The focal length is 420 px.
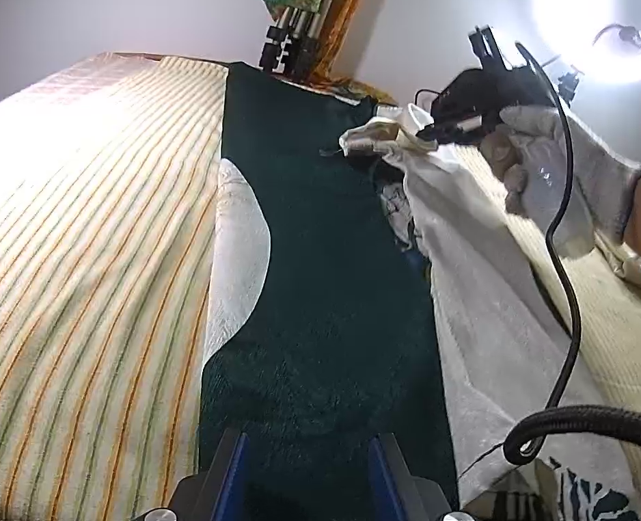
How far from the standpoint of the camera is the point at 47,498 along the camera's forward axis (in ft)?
0.314

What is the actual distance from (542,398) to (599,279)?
0.277 m

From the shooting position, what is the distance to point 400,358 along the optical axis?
19.5 centimetres

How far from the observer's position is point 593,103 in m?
0.622

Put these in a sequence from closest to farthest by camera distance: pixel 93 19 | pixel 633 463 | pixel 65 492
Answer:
pixel 65 492 < pixel 633 463 < pixel 93 19

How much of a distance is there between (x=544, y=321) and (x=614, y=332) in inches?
5.09

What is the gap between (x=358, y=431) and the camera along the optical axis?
0.510ft

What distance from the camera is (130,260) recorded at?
192 mm

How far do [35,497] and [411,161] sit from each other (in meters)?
0.372

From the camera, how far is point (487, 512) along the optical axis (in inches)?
5.32

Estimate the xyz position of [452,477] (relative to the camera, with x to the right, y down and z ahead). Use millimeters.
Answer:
(55, 86, 147)

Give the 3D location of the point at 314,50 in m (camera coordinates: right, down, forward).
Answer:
(-0.006, -0.308, 0.554)

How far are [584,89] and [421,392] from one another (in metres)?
0.721

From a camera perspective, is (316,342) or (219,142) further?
(219,142)

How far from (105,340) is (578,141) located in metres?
0.334

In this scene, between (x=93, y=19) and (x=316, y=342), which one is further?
(x=93, y=19)

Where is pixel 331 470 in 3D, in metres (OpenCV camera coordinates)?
(0.005, 0.076, 0.139)

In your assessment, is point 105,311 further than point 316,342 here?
No

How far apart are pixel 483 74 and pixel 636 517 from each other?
358 mm

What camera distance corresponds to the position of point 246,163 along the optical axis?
0.302 meters

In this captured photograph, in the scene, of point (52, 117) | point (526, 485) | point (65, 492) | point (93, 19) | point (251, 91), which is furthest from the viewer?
point (93, 19)

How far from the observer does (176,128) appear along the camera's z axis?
1.049ft

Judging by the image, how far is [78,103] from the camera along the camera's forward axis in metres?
0.322
